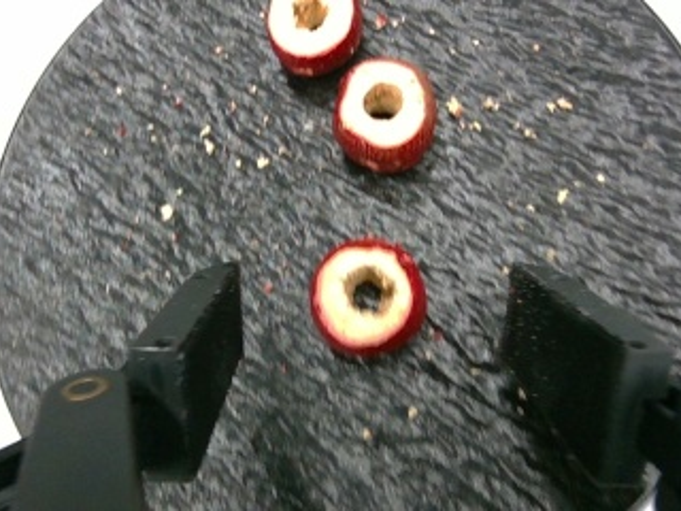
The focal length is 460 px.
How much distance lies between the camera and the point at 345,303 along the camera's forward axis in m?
0.118

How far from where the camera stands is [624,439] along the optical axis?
6.7 centimetres

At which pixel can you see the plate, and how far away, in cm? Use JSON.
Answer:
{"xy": [150, 213], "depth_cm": 14.9}

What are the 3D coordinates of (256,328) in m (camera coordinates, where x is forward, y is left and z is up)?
(0.138, 0.025, -0.022)

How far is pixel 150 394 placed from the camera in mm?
68

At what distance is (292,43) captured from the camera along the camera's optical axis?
135 mm

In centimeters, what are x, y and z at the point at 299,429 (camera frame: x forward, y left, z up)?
(12.9, 1.2, -4.8)

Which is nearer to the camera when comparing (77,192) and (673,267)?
(673,267)

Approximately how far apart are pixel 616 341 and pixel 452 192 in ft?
0.255

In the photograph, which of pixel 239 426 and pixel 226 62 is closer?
pixel 239 426

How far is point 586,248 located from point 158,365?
111 mm

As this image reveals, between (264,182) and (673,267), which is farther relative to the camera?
(264,182)

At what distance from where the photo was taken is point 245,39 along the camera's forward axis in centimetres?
15.4

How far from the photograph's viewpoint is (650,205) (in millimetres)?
122

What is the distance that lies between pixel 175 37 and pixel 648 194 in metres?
0.152

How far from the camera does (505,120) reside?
0.448 feet

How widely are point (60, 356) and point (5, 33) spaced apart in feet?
0.467

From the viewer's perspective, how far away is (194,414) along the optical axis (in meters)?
0.073
